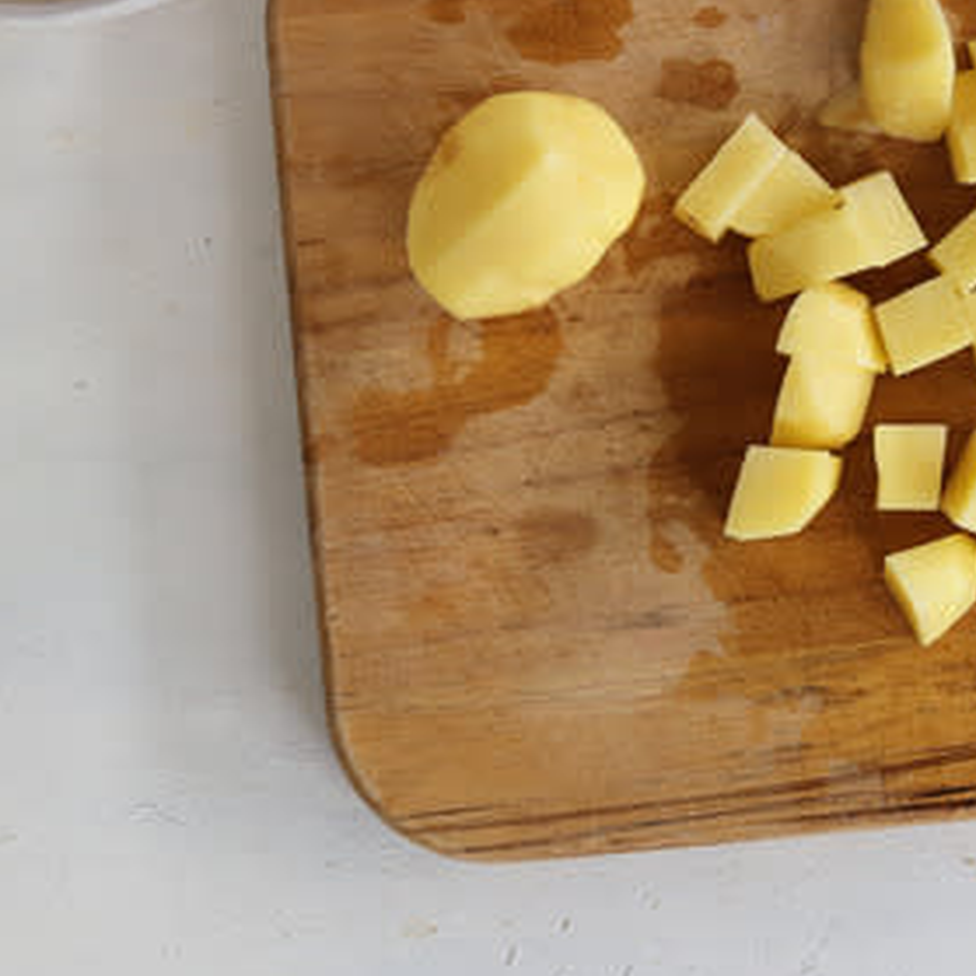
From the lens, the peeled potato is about 608 mm away.
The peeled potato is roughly 52 mm across.
